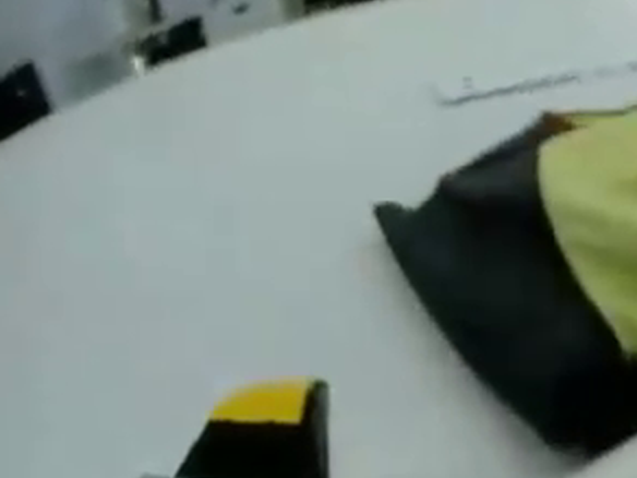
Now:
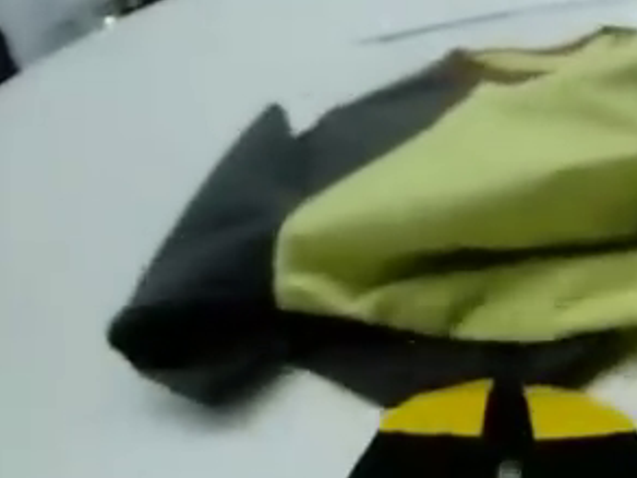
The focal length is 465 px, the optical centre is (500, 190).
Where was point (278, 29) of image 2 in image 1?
[336, 86]
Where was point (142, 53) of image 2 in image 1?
[192, 102]
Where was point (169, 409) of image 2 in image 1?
hidden
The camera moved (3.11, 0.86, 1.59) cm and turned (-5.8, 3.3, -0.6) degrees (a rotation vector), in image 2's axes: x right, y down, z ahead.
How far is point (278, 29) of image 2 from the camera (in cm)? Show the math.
In image 1: (336, 86)
Lens distortion: too large to triangulate
Estimated depth ~ 40.5 cm
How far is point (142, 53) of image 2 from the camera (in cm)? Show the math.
In image 1: (192, 102)
Lens distortion: too large to triangulate
Estimated depth ~ 43.4 cm
